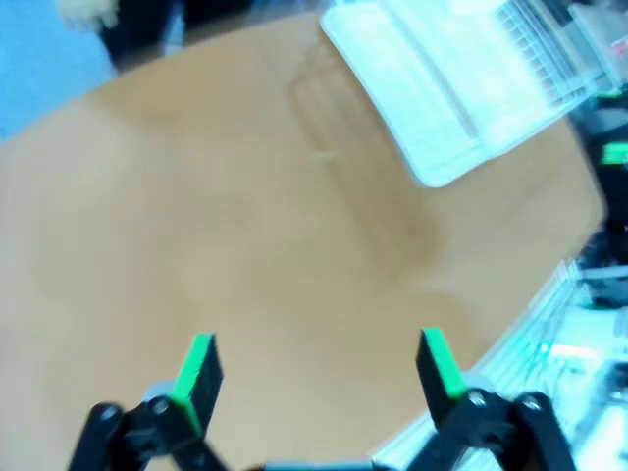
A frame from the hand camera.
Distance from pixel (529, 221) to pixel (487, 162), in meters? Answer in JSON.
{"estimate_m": 0.137}

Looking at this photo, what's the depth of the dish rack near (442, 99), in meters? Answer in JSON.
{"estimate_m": 0.511}

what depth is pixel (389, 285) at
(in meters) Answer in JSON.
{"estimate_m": 0.445}

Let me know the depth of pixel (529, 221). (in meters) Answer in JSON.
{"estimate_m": 0.551}

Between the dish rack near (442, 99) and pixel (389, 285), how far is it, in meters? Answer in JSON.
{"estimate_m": 0.308}

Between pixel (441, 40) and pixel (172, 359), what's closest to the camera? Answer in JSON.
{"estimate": "pixel (172, 359)"}

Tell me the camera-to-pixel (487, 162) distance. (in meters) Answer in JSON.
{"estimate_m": 0.529}

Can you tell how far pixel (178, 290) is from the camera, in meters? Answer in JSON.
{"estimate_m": 0.364}

